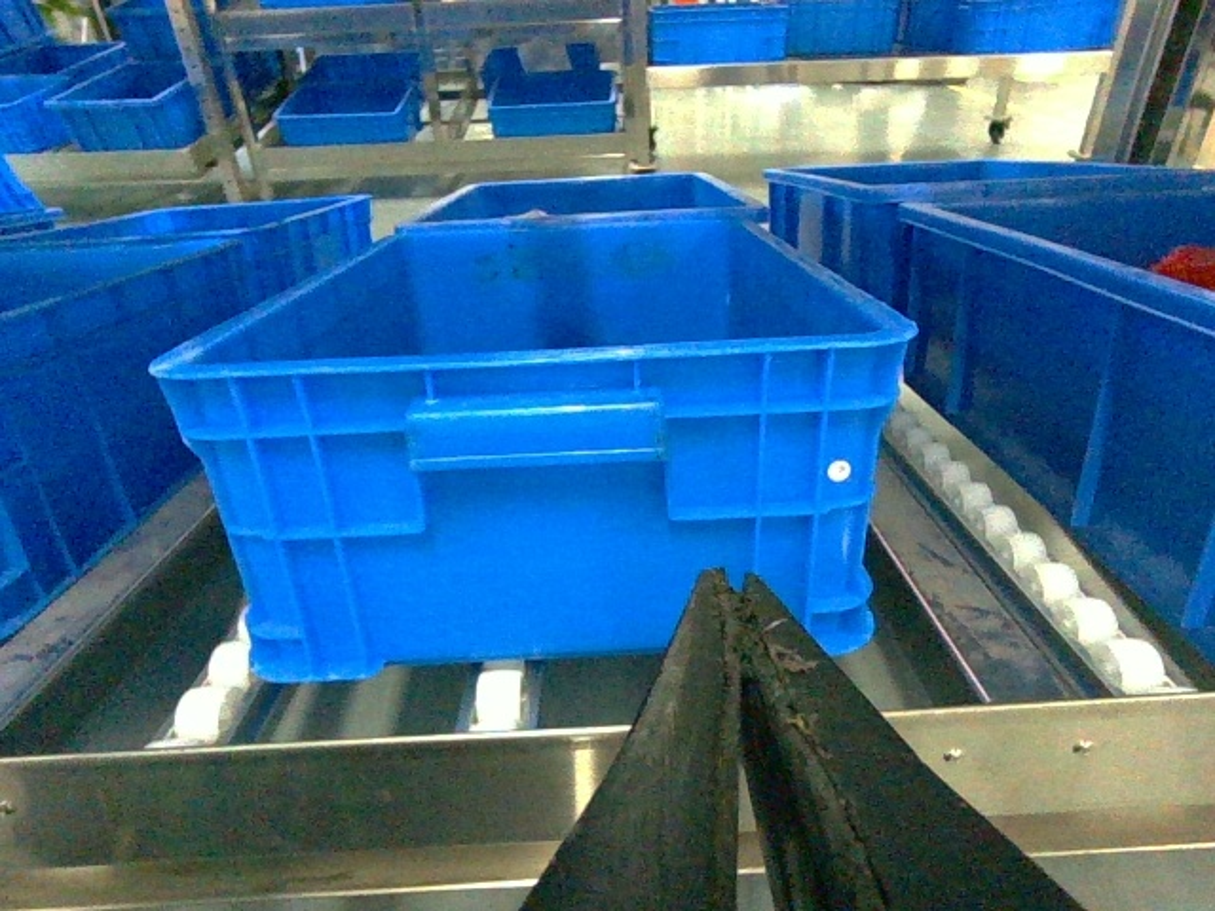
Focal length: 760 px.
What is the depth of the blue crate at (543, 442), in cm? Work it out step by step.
Real span ≈ 29.2 cm
Edge pixels: (203, 460), (881, 425)
Span in the image = √((881 − 203)² + (460 − 425)²) = 679 px
Distance = focal length × real span / span in the image = 760 × 29.2 / 679 = 32.7 cm
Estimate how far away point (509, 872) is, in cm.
34.9
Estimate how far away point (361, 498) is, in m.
0.330
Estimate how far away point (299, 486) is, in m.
0.327
